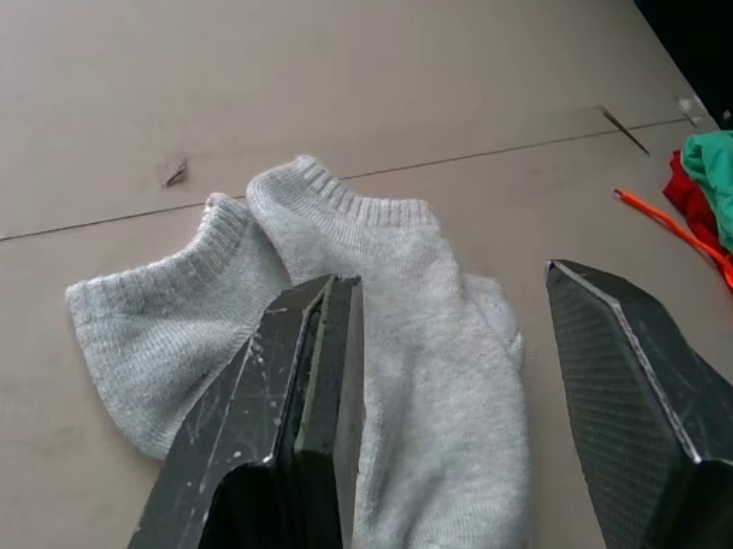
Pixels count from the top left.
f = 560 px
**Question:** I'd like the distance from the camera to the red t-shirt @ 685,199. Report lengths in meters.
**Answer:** Roughly 0.412 m

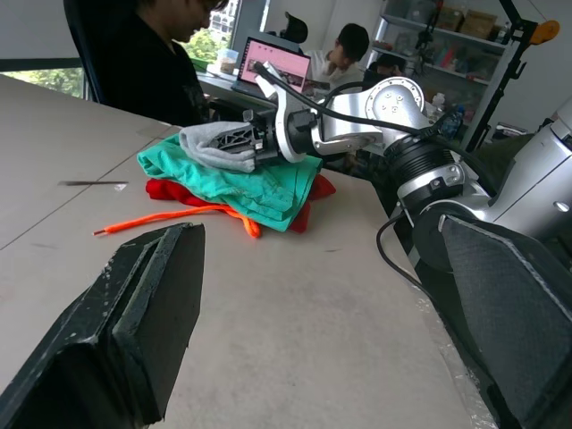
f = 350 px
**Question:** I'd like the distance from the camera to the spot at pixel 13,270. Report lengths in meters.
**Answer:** Roughly 0.232 m

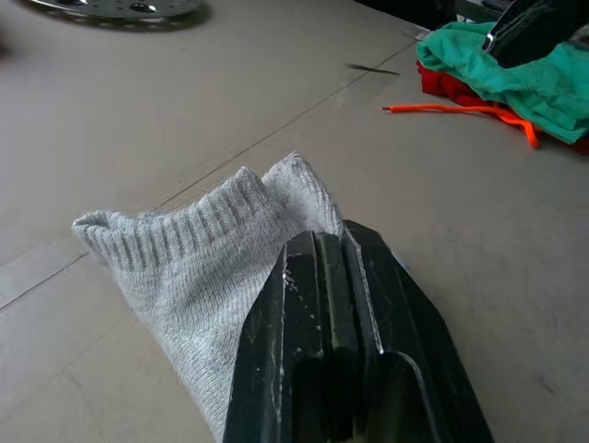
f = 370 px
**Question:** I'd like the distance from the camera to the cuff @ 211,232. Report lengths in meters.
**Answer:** Roughly 0.106 m

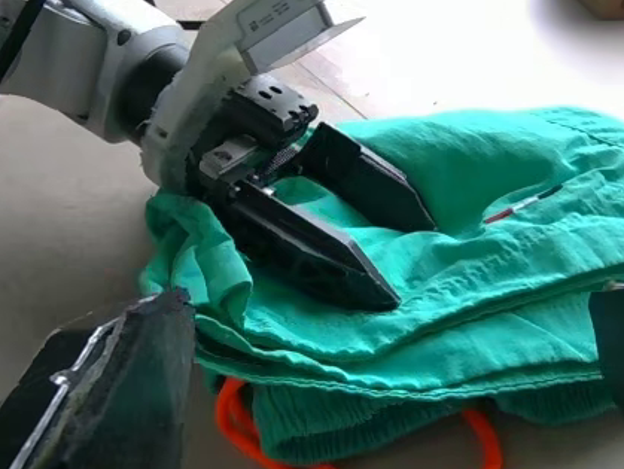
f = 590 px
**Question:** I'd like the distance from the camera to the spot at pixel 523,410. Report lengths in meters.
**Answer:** Roughly 0.189 m

